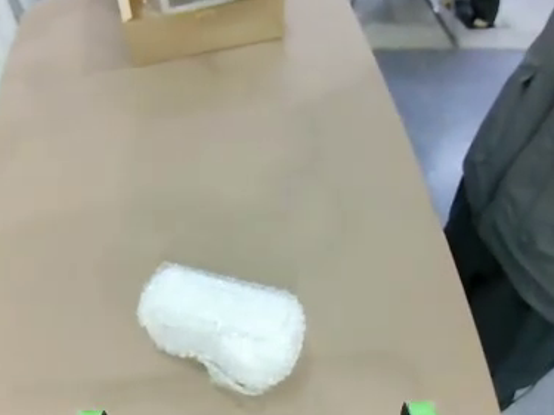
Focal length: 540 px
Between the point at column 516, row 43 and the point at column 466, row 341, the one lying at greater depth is the point at column 516, row 43.
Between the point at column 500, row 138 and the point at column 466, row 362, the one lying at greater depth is the point at column 500, row 138.
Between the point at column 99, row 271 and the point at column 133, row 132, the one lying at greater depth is the point at column 133, row 132.
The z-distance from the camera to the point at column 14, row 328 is 542 mm.
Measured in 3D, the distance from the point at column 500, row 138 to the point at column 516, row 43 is 2038 mm.
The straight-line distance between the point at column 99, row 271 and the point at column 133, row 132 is 219 mm.
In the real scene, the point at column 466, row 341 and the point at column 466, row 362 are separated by 24 mm, point to point.
